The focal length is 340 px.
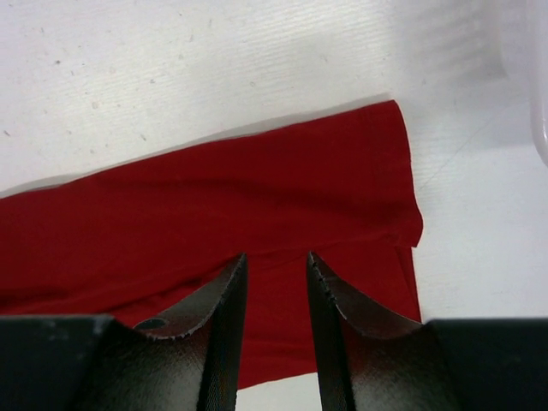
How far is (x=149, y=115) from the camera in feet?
0.786

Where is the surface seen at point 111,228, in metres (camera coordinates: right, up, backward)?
(-0.138, -0.014, -0.272)

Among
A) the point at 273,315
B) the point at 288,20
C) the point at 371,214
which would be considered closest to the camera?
the point at 288,20

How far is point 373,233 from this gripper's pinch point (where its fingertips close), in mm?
118

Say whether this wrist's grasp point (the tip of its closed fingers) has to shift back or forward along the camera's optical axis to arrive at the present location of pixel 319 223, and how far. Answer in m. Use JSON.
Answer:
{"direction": "forward", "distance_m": 0.103}

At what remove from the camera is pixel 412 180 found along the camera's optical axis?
0.236 m

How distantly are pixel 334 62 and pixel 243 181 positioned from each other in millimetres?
102

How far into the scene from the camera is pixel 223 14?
0.211 metres

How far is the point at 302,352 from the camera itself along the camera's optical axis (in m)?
0.313

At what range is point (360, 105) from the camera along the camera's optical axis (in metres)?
0.228

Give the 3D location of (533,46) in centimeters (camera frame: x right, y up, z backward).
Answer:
(15.7, 10.2, -20.6)

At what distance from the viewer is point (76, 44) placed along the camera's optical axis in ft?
0.735

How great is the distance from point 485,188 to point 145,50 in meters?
0.258

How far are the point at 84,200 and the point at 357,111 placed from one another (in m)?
0.219

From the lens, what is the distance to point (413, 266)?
0.272 m

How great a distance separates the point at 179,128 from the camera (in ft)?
0.794

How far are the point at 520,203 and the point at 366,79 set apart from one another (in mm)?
149

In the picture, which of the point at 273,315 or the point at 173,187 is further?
the point at 273,315

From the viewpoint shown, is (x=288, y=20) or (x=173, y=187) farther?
(x=173, y=187)

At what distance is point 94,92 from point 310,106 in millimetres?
153

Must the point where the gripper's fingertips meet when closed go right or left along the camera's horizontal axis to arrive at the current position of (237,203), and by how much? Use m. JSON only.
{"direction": "left", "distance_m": 0.031}

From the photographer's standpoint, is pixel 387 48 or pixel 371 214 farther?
pixel 371 214

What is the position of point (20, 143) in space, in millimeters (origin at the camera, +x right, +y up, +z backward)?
(-199, 52, -254)

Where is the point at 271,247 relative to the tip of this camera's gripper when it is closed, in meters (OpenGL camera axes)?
(-0.006, -0.011, -0.117)

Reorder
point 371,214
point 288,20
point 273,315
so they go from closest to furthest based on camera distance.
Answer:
point 288,20, point 371,214, point 273,315

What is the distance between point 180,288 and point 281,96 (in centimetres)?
18.1

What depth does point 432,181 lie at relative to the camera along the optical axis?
0.246 meters
